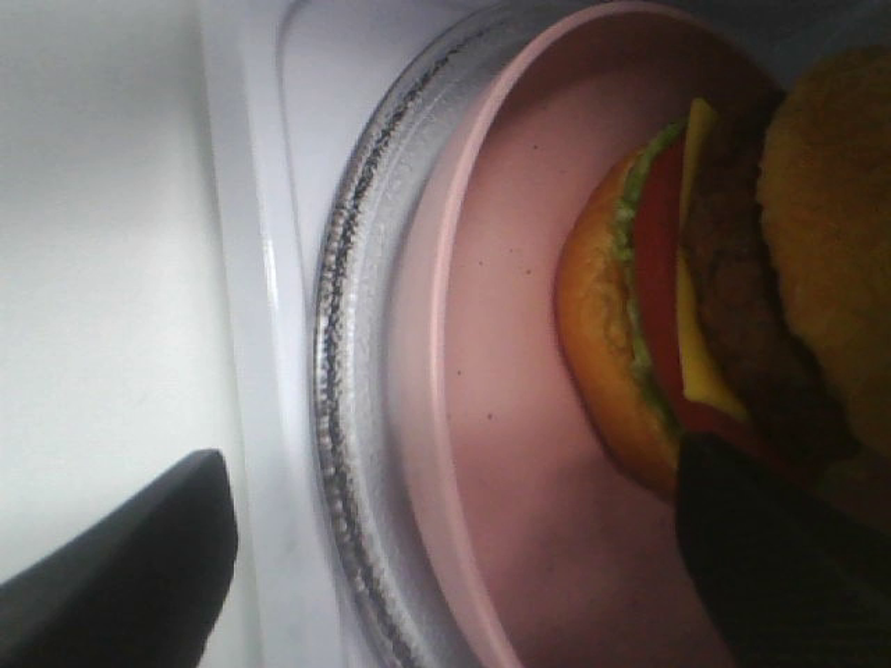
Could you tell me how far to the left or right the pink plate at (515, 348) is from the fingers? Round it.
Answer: right: 2 centimetres
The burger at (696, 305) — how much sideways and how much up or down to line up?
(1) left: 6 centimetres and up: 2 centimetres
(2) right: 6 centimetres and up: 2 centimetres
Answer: (2)
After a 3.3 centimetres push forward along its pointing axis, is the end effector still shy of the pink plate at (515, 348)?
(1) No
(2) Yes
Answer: (2)
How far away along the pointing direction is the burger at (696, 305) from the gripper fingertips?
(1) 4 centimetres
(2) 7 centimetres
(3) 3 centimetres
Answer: (1)
